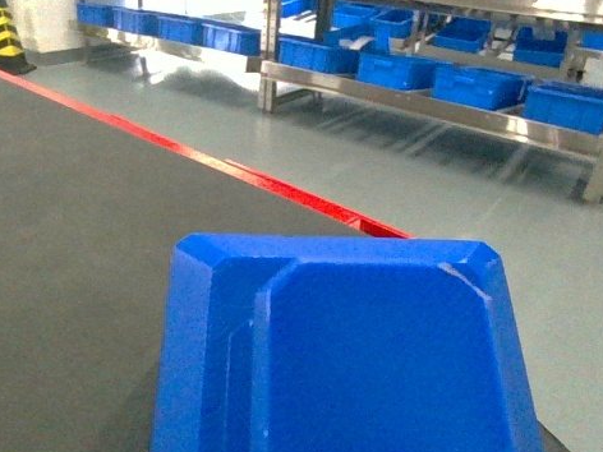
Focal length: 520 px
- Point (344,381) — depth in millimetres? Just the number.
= 62
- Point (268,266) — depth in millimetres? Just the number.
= 65
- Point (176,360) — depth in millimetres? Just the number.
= 64
